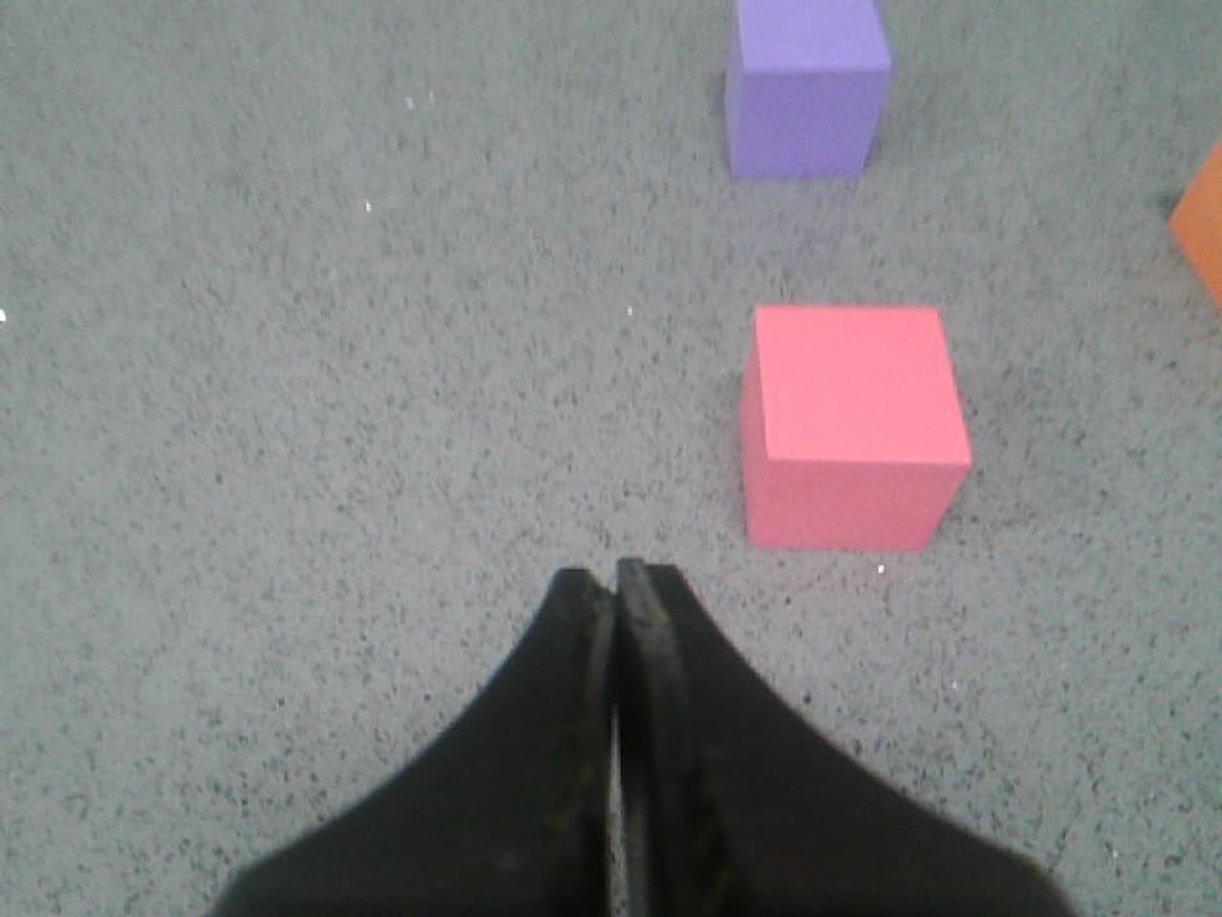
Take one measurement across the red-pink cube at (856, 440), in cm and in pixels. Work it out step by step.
Real size ≈ 8.2 cm
Edges: (856, 308), (856, 549)
Size in the image = 549 - 308 = 241 px
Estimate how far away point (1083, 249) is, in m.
0.41
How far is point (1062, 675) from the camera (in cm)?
30.2
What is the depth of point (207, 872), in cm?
27.4
